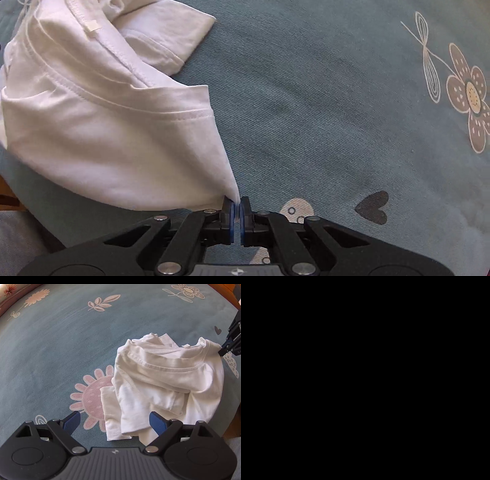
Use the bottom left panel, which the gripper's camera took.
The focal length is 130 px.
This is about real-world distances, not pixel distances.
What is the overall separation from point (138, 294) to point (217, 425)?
468mm

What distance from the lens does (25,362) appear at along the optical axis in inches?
10.89

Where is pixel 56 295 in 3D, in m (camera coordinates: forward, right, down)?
(0.381, -0.265, -0.366)

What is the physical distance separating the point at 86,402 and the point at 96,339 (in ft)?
0.512

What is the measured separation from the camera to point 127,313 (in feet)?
1.061

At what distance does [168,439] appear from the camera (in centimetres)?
7.0

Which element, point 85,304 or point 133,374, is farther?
point 85,304

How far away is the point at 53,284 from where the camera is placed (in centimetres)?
43.0

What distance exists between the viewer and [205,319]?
325 mm

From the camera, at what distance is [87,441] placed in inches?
8.70

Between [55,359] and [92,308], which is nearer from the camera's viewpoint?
[55,359]

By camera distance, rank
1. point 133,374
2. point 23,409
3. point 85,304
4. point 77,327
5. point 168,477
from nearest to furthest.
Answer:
1. point 168,477
2. point 133,374
3. point 23,409
4. point 77,327
5. point 85,304

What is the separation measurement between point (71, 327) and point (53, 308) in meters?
0.164

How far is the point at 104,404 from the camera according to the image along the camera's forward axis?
22.9 cm

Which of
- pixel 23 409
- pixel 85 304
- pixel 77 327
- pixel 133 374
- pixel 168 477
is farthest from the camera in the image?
pixel 85 304

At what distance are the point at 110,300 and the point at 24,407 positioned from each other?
0.402 m

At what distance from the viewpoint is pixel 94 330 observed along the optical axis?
303mm

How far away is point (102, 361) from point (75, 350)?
0.077m

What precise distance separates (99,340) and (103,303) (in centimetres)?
15.6

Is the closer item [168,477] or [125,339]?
[168,477]

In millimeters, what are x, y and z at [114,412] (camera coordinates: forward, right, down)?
(224, -11, 55)

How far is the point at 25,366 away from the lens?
273mm

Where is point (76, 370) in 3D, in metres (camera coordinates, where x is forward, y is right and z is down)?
(0.270, -0.099, -0.027)
